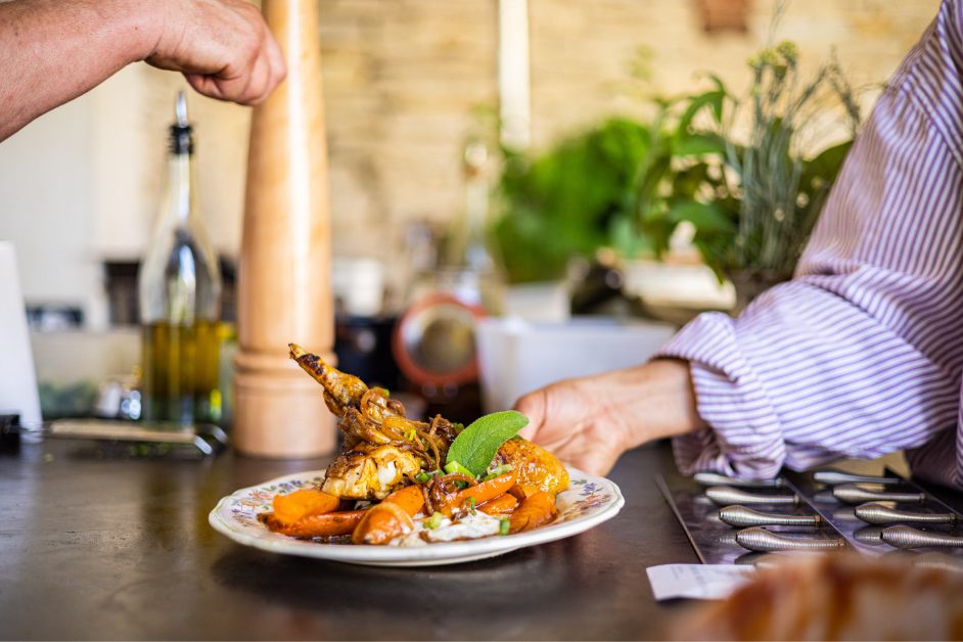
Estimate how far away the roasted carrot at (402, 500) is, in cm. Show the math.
Opposite edges: (392, 493), (423, 510)
True size: about 2.4 cm
Size in the image = sqrt((423 - 392)^2 + (510 - 493)^2) = 35 px
Focal length: about 970 px
Distance = focal length * true size / size in the image = 970 * 2.4 / 35 = 66.5 cm
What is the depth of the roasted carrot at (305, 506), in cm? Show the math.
Opposite edges: (273, 516), (338, 497)
True size: about 4.6 cm
Size in the image = sqrt((338 - 273)^2 + (516 - 497)^2) = 68 px
Distance = focal length * true size / size in the image = 970 * 4.6 / 68 = 65.6 cm
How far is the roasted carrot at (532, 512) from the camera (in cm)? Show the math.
Opposite edges: (508, 522), (555, 502)
True size: about 3.6 cm
Size in the image = sqrt((555 - 508)^2 + (522 - 502)^2) = 51 px
Distance = focal length * true size / size in the image = 970 * 3.6 / 51 = 68.5 cm
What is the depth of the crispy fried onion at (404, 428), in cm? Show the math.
Opposite edges: (359, 404), (448, 447)
True size: about 7.6 cm
Size in the image = sqrt((448 - 359)^2 + (447 - 404)^2) = 99 px
Distance = focal length * true size / size in the image = 970 * 7.6 / 99 = 74.5 cm
